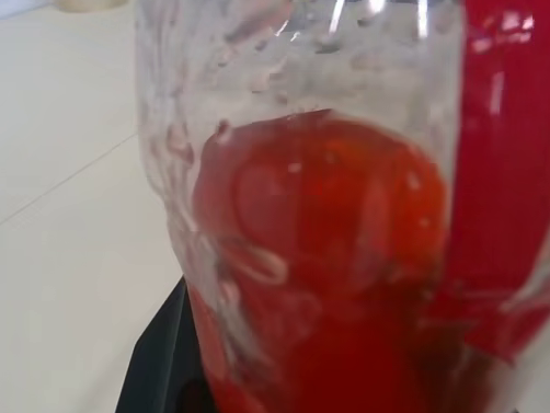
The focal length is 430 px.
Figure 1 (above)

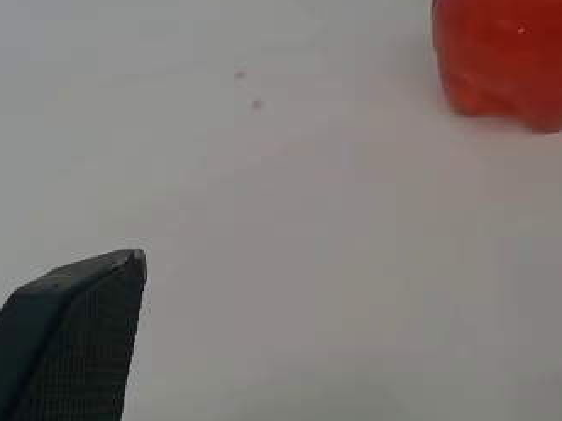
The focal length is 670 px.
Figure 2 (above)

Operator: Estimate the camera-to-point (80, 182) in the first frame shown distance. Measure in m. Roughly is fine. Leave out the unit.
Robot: 0.25
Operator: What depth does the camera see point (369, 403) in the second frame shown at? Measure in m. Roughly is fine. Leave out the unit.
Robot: 0.14
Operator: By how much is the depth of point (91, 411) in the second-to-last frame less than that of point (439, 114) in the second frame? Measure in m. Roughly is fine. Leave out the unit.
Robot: 0.08
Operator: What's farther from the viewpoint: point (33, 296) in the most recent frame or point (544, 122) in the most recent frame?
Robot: point (544, 122) in the most recent frame
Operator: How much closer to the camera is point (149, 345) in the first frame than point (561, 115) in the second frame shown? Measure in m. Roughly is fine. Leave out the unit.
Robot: 0.14
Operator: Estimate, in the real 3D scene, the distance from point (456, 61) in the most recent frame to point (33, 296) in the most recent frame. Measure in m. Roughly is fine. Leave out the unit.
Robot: 0.17
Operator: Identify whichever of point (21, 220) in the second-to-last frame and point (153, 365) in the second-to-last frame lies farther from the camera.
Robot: point (21, 220) in the second-to-last frame
